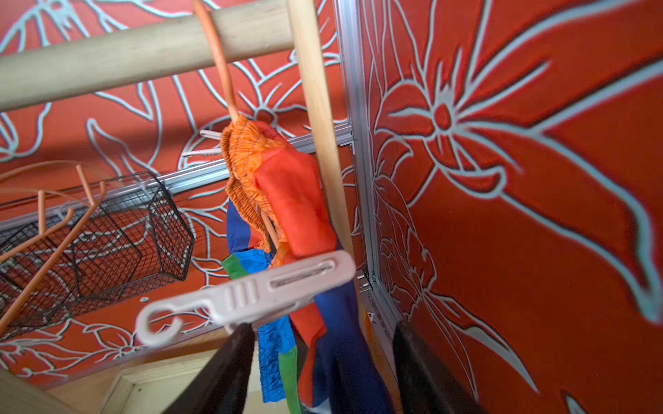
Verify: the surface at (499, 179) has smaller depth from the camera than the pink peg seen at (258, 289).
No.
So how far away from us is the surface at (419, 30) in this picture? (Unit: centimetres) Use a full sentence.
Seen from the camera, the surface at (419, 30) lies at a depth of 25.2 centimetres.
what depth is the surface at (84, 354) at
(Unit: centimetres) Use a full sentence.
The camera sees the surface at (84, 354) at a depth of 60.5 centimetres.
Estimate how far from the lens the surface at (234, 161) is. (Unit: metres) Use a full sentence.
Looking through the camera, the surface at (234, 161) is about 0.161 metres away.
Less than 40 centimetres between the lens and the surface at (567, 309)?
Yes.
